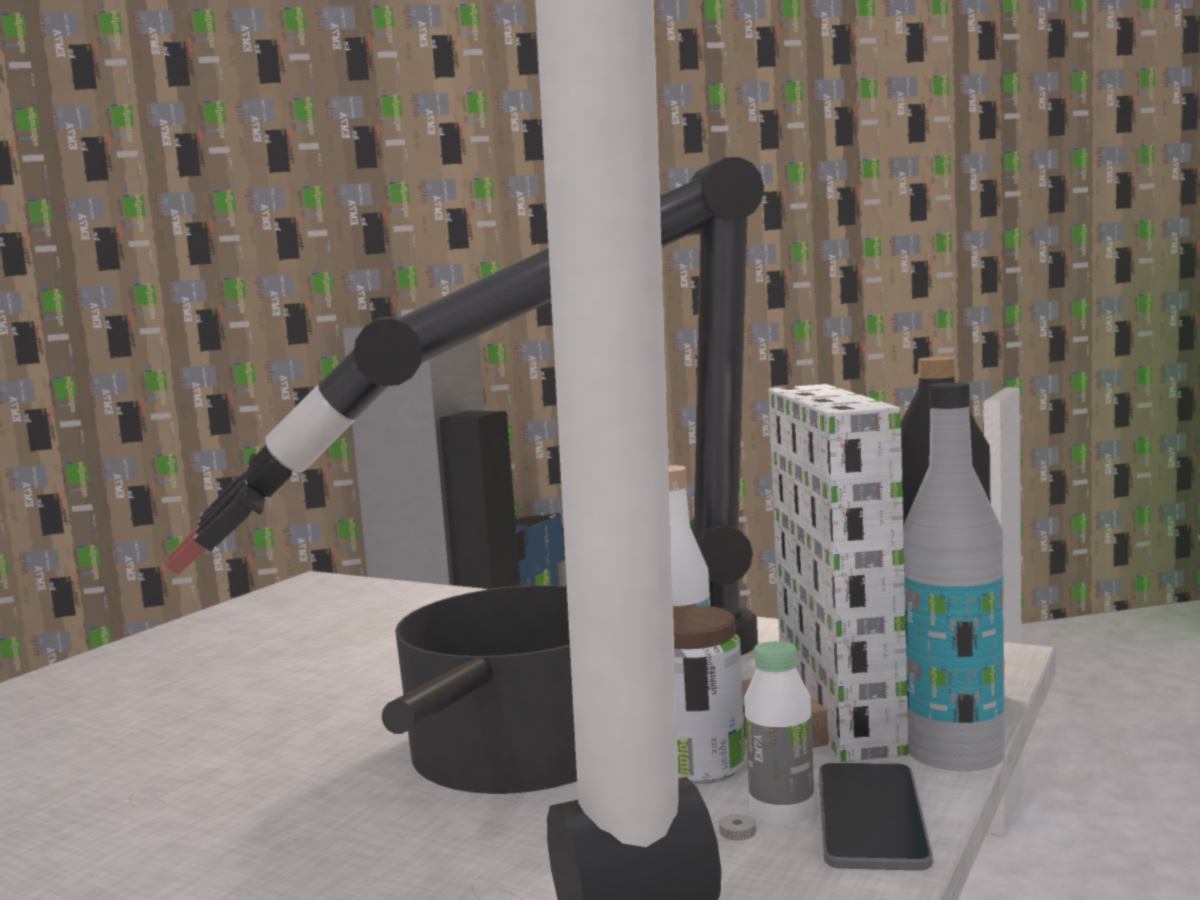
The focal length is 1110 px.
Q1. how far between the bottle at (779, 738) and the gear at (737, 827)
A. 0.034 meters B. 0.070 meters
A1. B

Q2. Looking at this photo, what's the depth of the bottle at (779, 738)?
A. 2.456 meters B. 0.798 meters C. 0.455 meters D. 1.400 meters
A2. B

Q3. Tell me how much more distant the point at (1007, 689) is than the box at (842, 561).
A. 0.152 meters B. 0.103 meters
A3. A

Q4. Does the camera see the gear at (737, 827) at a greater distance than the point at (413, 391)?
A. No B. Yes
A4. A

